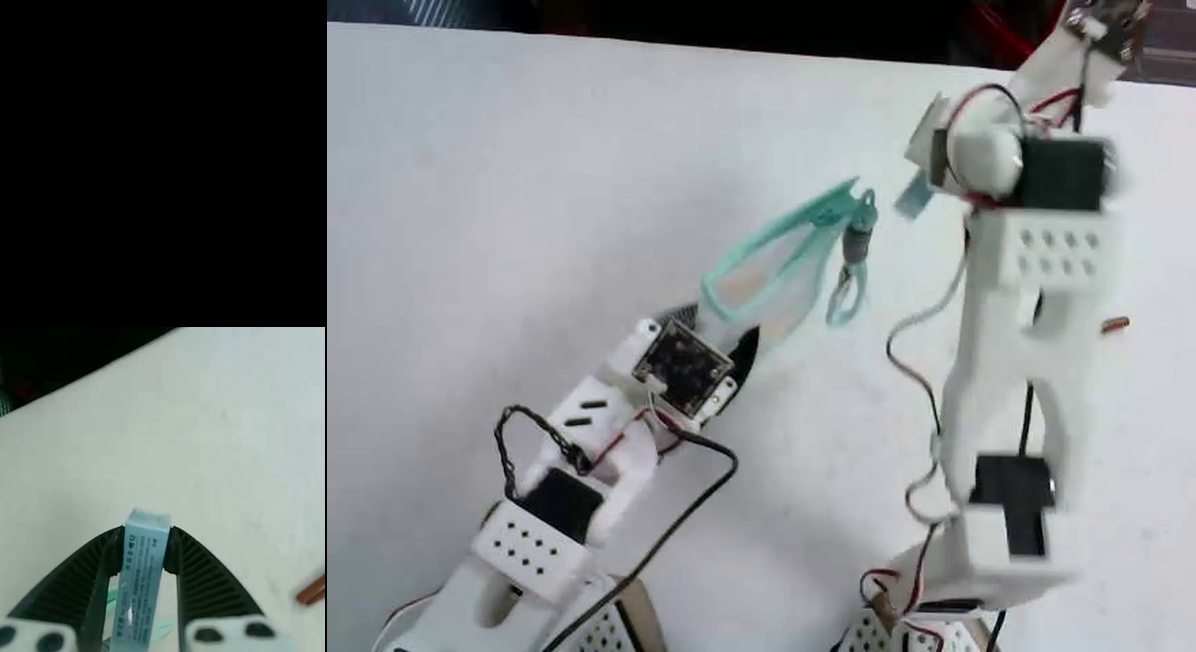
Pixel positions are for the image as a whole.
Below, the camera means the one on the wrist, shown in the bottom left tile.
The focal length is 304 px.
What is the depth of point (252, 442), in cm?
33.3
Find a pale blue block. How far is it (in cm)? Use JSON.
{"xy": [140, 584], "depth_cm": 13.5}
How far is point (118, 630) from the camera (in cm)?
14.2
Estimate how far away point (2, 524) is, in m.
0.415
